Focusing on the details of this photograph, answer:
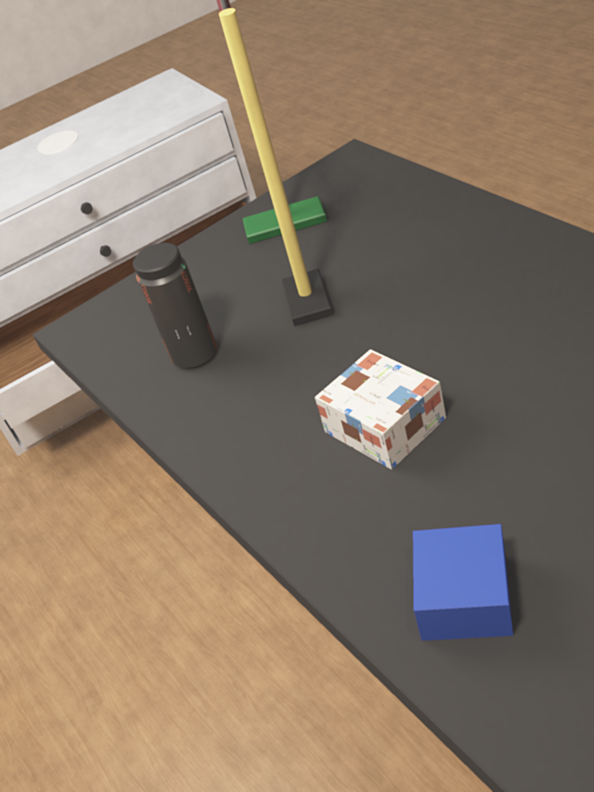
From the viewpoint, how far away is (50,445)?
2390 mm

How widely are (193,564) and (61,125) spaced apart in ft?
3.709

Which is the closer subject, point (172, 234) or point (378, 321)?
point (378, 321)

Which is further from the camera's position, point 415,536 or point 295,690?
point 295,690

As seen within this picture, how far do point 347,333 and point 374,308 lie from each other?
0.174ft

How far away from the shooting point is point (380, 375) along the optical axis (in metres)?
0.998

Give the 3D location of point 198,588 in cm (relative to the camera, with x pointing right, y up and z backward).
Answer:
(-20.5, -40.0, -194.9)

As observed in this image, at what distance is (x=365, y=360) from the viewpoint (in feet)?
3.348

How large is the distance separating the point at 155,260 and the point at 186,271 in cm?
3.7

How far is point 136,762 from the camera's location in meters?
1.697

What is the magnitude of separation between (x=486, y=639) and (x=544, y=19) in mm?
3247

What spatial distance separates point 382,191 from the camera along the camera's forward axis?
136.6cm

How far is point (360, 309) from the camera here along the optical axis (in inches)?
46.35

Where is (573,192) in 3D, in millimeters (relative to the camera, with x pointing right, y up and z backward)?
(785, 579, -2669)

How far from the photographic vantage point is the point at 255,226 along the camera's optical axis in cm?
134.9

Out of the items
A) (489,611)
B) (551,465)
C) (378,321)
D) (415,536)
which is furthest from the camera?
(378,321)

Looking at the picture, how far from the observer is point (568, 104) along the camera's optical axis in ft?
9.941
